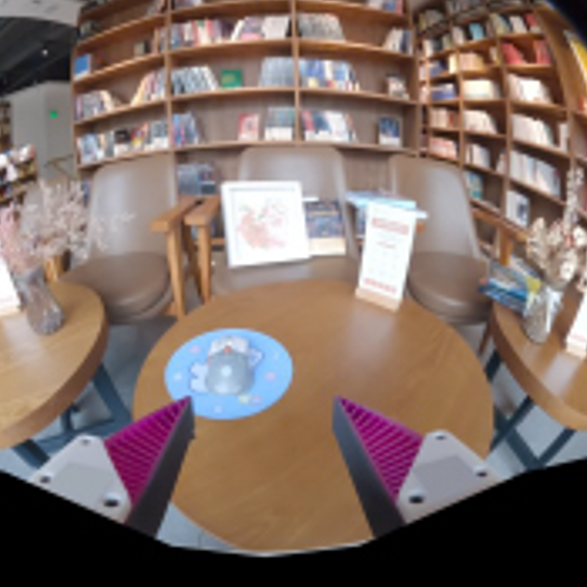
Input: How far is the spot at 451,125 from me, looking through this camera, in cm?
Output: The estimated depth of the spot at 451,125 from the camera is 264.8 centimetres.
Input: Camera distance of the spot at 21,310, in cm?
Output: The spot at 21,310 appears at a camera distance of 52.9 centimetres.
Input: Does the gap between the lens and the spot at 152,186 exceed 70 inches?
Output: No
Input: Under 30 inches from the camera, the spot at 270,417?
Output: Yes
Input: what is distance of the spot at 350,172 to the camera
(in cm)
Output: Measured from the camera, the spot at 350,172 is 214.0 centimetres away.
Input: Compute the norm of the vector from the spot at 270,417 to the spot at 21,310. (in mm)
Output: Straight-line distance, the spot at 270,417 to the spot at 21,310: 724 millimetres.
